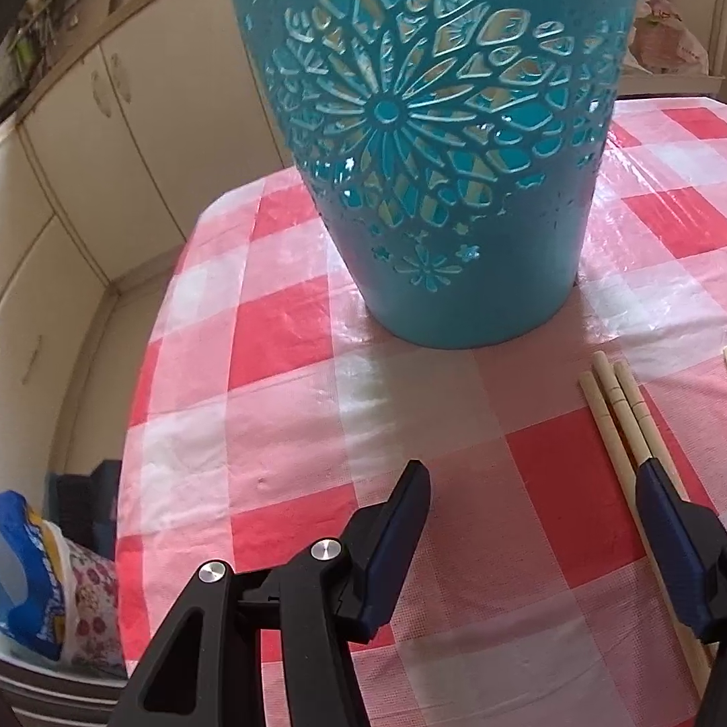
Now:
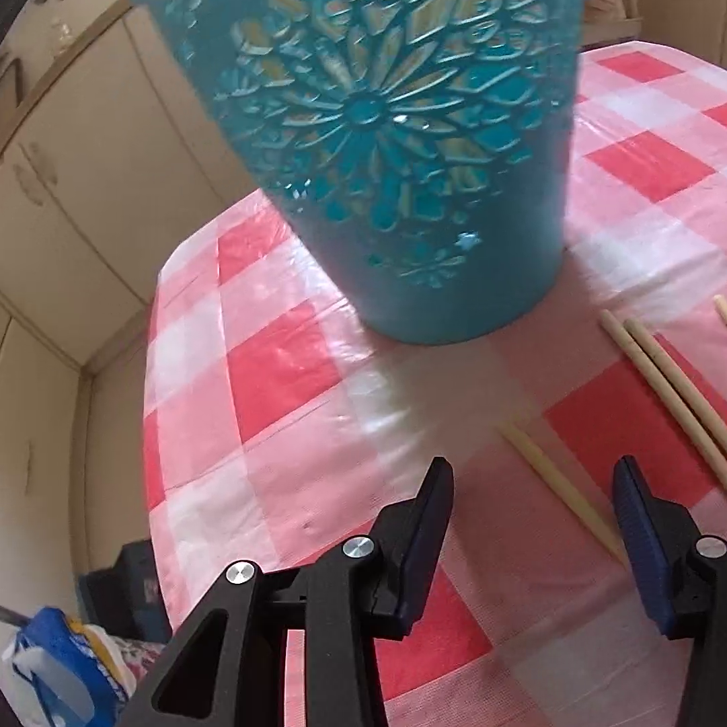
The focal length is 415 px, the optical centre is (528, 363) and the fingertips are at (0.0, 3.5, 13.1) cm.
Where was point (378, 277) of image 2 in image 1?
[382, 269]
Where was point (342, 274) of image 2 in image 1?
[352, 258]
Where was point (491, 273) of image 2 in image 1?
[488, 289]
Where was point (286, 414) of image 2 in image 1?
[274, 375]
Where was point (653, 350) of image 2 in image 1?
[635, 401]
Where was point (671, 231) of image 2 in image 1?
[686, 288]
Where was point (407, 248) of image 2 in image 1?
[410, 247]
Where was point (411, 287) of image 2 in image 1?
[409, 285]
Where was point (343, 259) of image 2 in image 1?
[354, 244]
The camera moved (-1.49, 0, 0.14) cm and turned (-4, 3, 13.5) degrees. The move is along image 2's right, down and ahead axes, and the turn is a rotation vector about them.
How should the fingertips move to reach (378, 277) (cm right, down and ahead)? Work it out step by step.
Same point in image 1: (382, 269)
Lens distortion: small
Corrected for the turn = (382, 269) rotated by (4, -3, -13.5) degrees = (333, 277)
Parallax in x = 333 − 378 = -45 px
Pixels from centre = 333 − 528 = -195 px
Depth = (focal length × move right − pixels from centre × move ahead) ÷ parallax = (415 × (-1.49) − (-195) × 0.14) ÷ (-45) = (-618.35 − (-27.3)) ÷ (-45) = -591.05 ÷ (-45) = 13.1 cm
Right of the camera ≈ -5.0 cm
Down from the camera ≈ -2.9 cm
Offset = (right, down, depth) − fingertips = (-5.0, -2.9, 13.1) − (0.0, 3.5, 13.1) = (-5.0, -6.4, 0.0) cm
Between the fingers? no
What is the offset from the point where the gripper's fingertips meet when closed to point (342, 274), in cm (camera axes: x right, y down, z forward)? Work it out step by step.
Same point in image 1: (352, 258)
Lens distortion: large, but it mostly cancels out here
Corrected for the turn = (352, 258) rotated by (4, -3, -13.5) degrees = (298, 273)
Parallax in x = 298 − 342 = -44 px
Pixels from centre = 298 − 528 = -230 px
Depth = (focal length × move right − pixels from centre × move ahead) ÷ parallax = (415 × (-1.49) − (-230) × 0.14) ÷ (-44) = (-618.35 − (-32.2)) ÷ (-44) = -586.15 ÷ (-44) = 13.3 cm
Right of the camera ≈ -6.5 cm
Down from the camera ≈ -3.1 cm
Offset = (right, down, depth) − fingertips = (-6.5, -3.1, 13.3) − (0.0, 3.5, 13.1) = (-6.5, -6.6, 0.2) cm
Between the fingers? no
